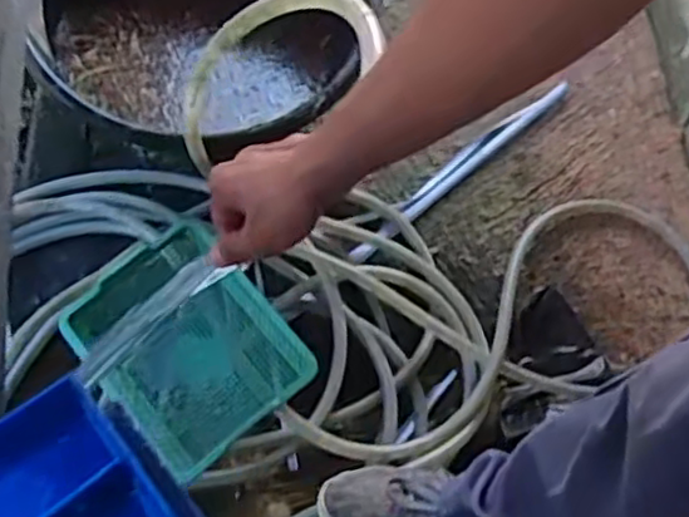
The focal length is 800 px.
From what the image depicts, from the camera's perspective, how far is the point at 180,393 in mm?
1101

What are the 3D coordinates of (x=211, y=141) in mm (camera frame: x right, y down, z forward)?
(-183, -161, 1098)

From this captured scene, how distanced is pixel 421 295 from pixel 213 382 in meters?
0.366

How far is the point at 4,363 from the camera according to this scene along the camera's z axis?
1139 millimetres

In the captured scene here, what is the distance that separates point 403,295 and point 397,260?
0.221 ft

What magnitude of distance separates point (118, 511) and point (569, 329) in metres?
1.111

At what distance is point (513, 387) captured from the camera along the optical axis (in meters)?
1.256

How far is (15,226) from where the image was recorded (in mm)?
1219

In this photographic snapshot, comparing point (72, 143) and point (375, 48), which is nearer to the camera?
point (375, 48)

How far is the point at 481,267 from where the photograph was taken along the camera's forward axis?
1.341 metres

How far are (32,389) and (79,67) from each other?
1.620ft

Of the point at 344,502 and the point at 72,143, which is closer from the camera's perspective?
the point at 344,502

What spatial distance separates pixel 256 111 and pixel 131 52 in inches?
8.90

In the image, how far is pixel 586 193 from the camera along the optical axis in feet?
4.620

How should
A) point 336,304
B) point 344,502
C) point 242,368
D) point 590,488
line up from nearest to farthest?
1. point 590,488
2. point 344,502
3. point 242,368
4. point 336,304

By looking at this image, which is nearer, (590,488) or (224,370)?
(590,488)

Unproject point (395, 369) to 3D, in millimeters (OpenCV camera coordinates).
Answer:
(78, 168, 1215)

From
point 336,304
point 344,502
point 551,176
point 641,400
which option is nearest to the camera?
point 641,400

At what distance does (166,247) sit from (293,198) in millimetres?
676

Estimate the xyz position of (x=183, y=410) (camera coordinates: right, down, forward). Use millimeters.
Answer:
(-219, 208, 1090)

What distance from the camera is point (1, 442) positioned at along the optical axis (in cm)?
31.7

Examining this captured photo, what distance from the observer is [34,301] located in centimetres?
124.3

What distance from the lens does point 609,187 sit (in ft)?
4.654
